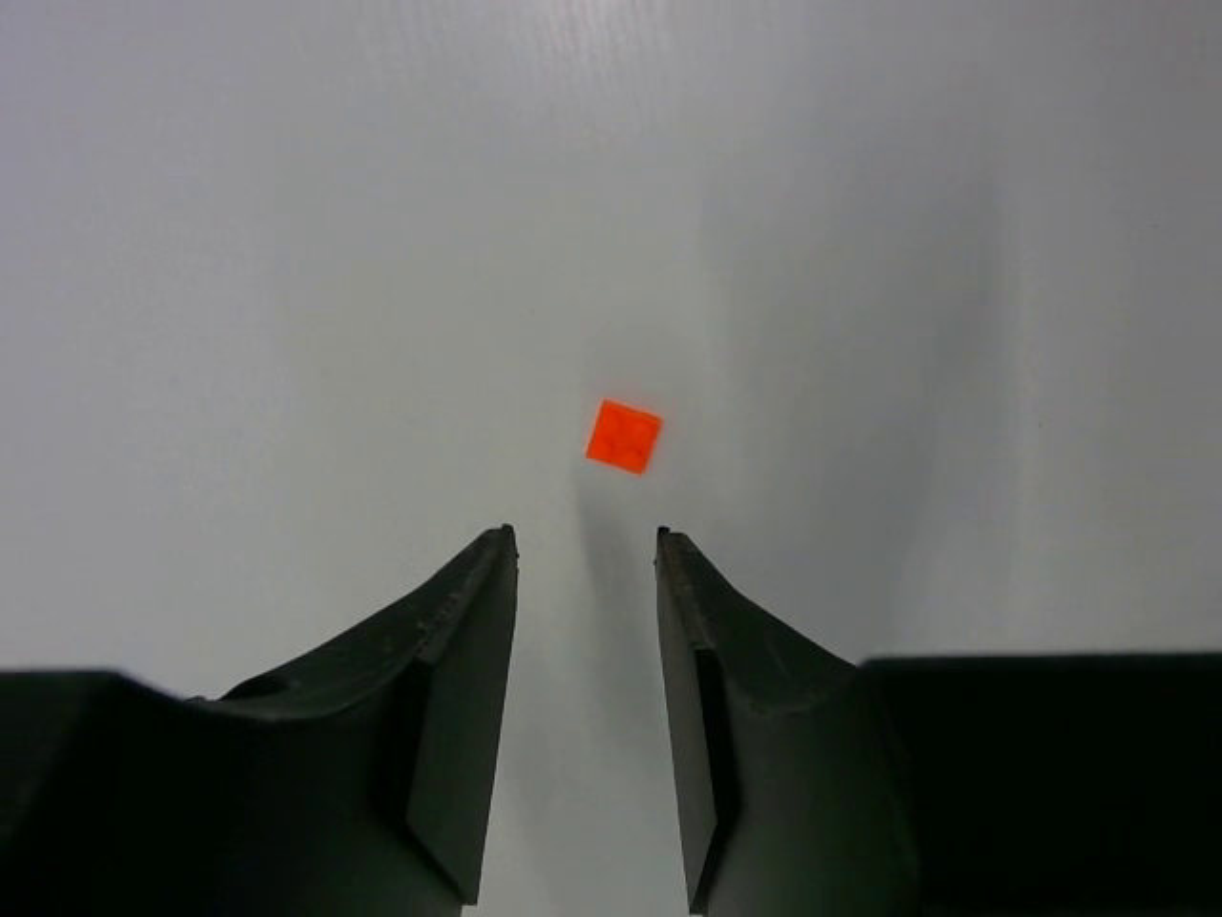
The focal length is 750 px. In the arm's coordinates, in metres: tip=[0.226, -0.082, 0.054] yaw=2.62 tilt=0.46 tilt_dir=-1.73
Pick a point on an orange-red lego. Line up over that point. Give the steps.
Orange-red lego: at (625, 430)
Going straight down, the gripper lands at: (626, 445)
Offset right in the image ≈ 0.000 m
Offset up in the image ≈ 0.004 m
Image right, in the arm's axes = (cos(yaw), sin(yaw)) = (cos(2.62), sin(2.62)) = (-0.867, 0.498)
Image up, in the arm's axes = (-sin(yaw), cos(yaw)) = (-0.498, -0.867)
Move = offset right · image right + offset up · image up = 0.000 · (-0.867, 0.498) + 0.004 · (-0.498, -0.867) = (-0.002, -0.003) m
Target = tip + move = (0.226, -0.082) + (-0.002, -0.003) = (0.224, -0.085) m
Distance to move = √((-0.002)² + (-0.003)²) = 0.004 m
Lined up to begin with (within 0.02 m)? 0.004 < 0.02, so yes
